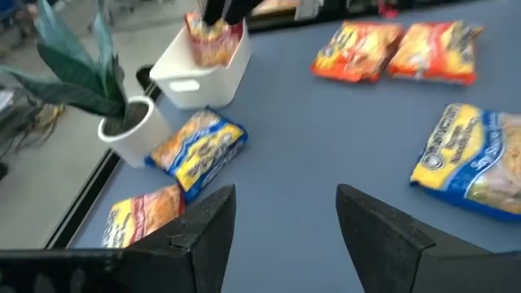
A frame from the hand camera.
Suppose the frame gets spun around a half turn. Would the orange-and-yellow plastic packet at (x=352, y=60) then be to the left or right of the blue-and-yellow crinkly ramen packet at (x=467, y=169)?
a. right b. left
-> a
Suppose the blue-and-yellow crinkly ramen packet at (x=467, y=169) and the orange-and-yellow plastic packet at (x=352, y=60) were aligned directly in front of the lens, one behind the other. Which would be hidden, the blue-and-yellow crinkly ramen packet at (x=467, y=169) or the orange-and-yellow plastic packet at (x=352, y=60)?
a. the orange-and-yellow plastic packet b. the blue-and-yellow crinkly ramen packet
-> a
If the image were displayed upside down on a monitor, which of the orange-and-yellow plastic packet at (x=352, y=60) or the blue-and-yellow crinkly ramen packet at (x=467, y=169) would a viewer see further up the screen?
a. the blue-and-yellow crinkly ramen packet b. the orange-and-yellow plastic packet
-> a
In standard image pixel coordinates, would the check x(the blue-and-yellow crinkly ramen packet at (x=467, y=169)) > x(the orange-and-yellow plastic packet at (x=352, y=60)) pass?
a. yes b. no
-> a
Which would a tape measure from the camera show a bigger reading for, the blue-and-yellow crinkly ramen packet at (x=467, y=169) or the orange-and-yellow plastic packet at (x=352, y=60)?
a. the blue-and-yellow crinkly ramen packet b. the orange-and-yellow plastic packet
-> b
